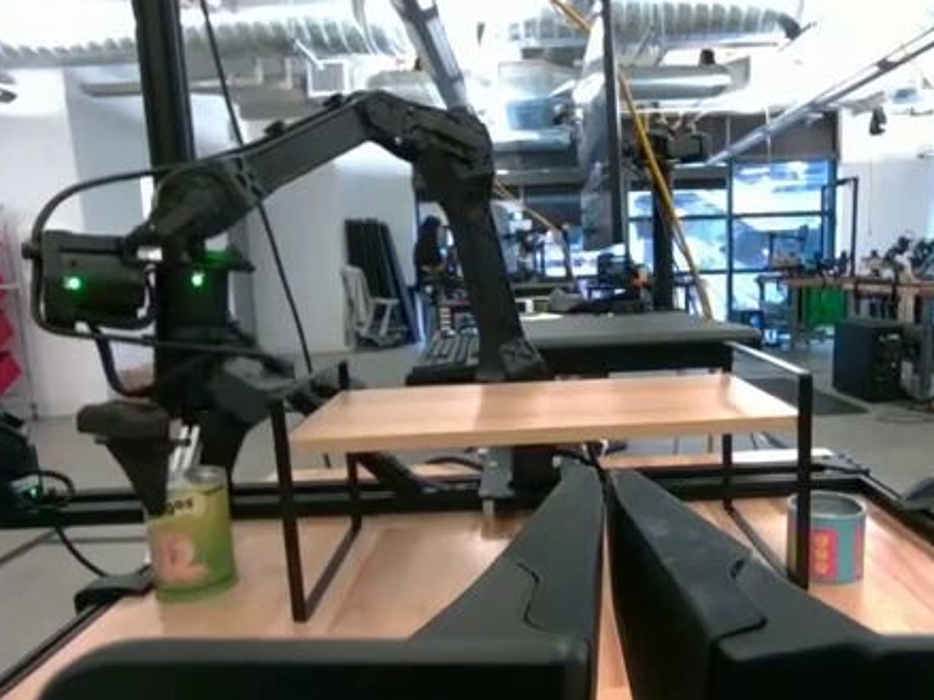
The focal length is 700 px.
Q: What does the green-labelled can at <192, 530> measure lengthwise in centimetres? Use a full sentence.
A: Along its longest axis, the green-labelled can at <192, 530> measures 10.9 centimeters.
